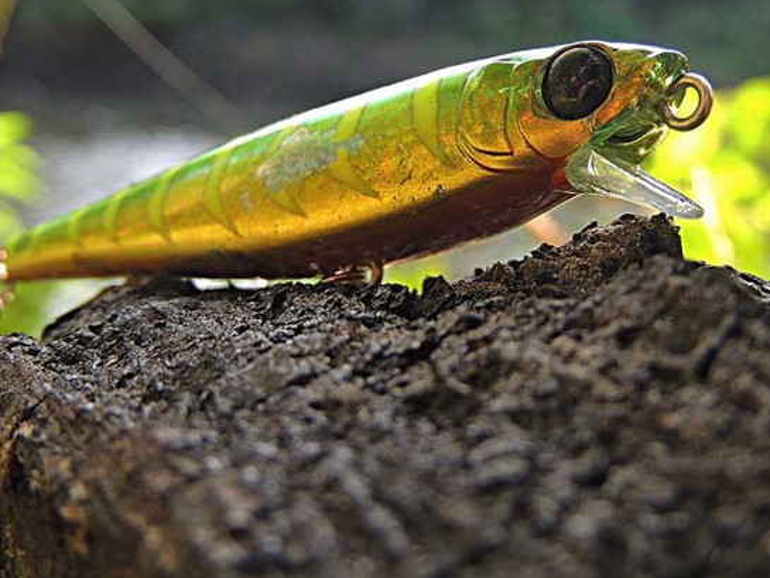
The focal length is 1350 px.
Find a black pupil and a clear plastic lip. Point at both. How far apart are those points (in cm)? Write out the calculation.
Black pupil: at (577, 82), depth ≈ 14.2 cm
Clear plastic lip: at (626, 184), depth ≈ 14.1 cm
Difference across the image ≈ 1.2 cm
Depth difference = 14.2 − 14.1 = 0.1 cm
Distance = √(difference across the image² + depth difference²) = √(1.2² + 0.1²) = 1.2 cm
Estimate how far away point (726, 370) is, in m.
0.113
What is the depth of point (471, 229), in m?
0.154
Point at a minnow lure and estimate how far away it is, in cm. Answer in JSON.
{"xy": [376, 177], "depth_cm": 14.9}
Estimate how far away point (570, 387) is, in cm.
11.6
